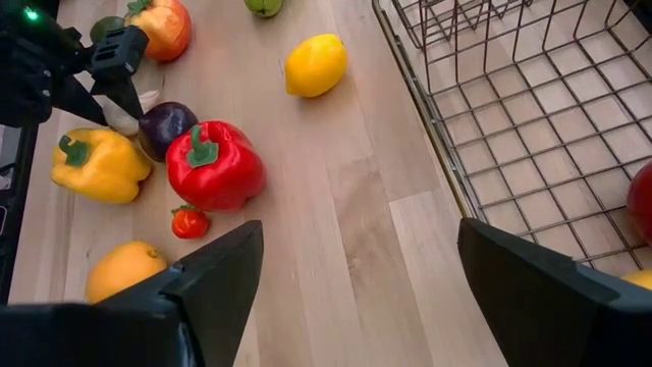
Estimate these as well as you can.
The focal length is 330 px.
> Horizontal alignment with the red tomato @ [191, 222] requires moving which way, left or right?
left
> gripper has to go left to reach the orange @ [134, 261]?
Yes.
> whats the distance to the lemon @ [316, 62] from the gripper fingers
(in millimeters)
246
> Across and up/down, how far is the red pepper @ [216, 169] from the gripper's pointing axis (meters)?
0.102 left, 0.030 down
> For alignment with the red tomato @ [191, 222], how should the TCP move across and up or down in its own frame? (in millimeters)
142 left, 92 down
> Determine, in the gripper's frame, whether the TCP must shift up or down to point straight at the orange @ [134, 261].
down
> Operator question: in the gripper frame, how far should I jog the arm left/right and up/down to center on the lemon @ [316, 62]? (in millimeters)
20 left, 53 up
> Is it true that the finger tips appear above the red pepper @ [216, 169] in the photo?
No.
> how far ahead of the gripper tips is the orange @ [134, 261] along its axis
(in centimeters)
16.2
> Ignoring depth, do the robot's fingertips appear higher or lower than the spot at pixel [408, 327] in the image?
Higher.
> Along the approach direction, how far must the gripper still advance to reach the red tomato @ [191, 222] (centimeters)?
19.1
